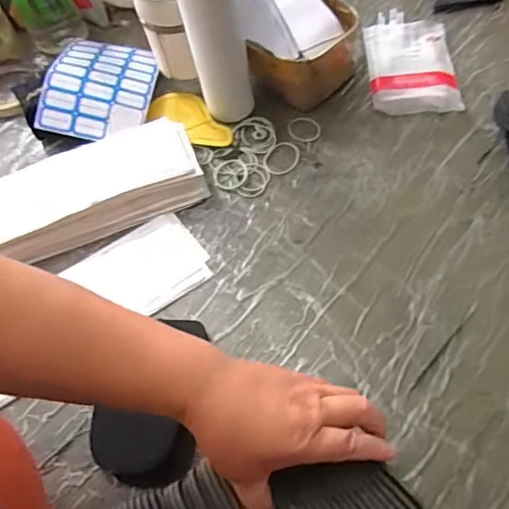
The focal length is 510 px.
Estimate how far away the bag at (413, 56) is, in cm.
72.8
